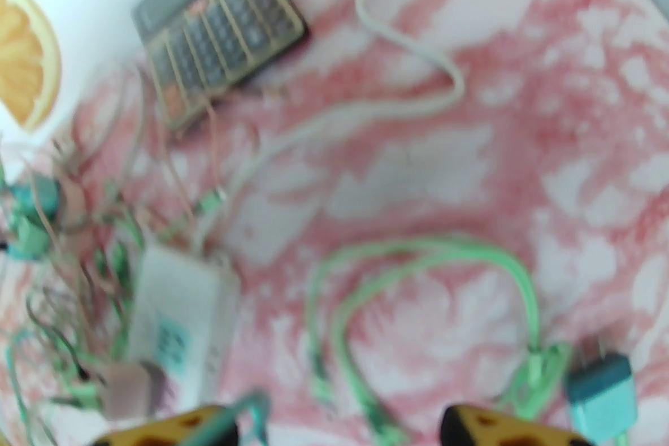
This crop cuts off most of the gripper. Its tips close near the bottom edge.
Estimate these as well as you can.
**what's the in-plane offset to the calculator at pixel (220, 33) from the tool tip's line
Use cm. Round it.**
left 10, up 12

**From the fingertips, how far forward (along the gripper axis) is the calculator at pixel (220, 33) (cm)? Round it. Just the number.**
26

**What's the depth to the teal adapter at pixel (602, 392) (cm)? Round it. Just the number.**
15

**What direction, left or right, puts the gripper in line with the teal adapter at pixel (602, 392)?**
right

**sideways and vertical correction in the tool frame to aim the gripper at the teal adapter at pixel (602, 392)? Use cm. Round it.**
right 14, down 5

